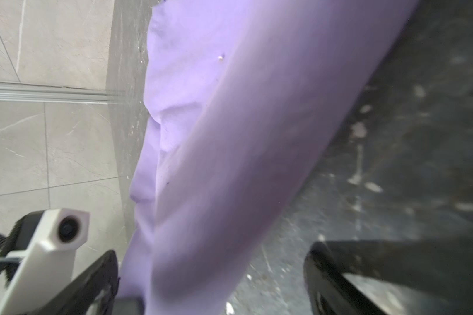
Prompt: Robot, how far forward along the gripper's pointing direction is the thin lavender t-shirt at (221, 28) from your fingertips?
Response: 7.3 cm

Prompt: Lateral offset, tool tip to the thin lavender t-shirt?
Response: 0.7 cm right

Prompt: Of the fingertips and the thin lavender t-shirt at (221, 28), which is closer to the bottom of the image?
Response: the fingertips

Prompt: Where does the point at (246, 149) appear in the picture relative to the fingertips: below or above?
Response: above

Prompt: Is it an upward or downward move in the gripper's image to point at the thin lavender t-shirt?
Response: up

